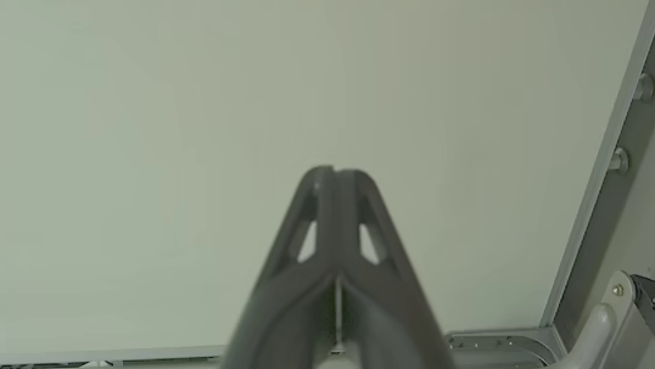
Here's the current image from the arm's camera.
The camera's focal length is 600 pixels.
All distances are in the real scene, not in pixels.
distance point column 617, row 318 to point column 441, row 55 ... 39.9 cm
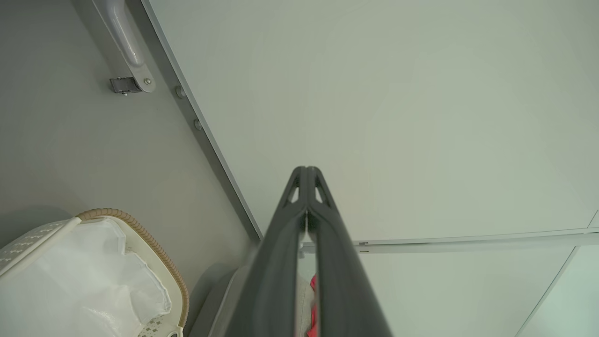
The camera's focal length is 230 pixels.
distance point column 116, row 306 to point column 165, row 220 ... 22.2 cm
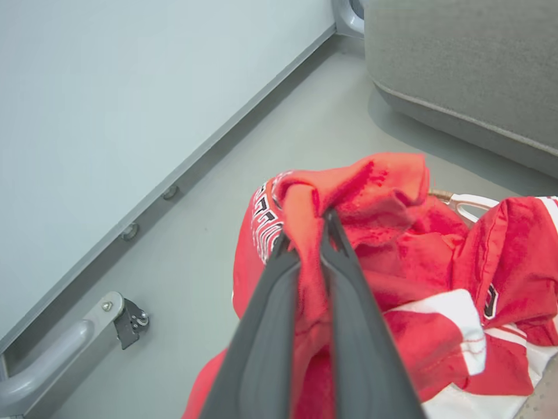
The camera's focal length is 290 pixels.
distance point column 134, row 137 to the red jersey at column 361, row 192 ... 47.4 cm
